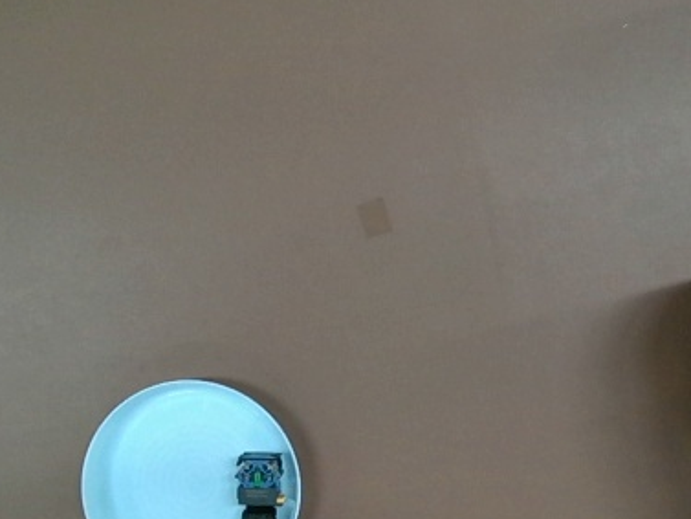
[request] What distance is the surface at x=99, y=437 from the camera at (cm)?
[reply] 59.8
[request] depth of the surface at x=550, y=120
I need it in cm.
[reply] 59.9
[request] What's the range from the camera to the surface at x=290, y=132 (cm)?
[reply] 61.6
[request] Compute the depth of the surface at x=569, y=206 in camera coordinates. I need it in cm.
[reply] 59.3
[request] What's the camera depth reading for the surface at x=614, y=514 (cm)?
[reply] 57.4
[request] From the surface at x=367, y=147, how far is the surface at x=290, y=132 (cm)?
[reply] 6.6
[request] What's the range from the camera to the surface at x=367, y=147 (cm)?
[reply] 61.0
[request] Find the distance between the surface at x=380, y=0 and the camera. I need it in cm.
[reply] 61.7
